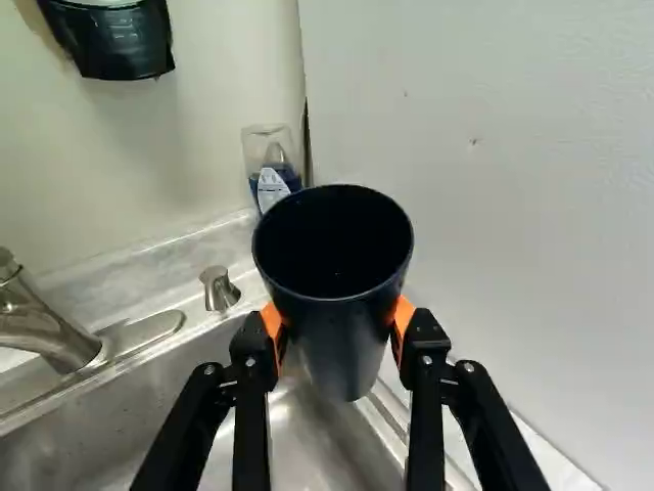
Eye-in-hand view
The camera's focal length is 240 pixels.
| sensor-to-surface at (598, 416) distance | 19.8 centimeters |
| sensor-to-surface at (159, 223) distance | 40.5 centimeters |
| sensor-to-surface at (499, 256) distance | 22.4 centimeters |
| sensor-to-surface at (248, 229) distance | 47.7 centimeters |
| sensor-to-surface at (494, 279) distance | 23.7 centimeters |
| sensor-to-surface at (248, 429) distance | 9.3 centimeters |
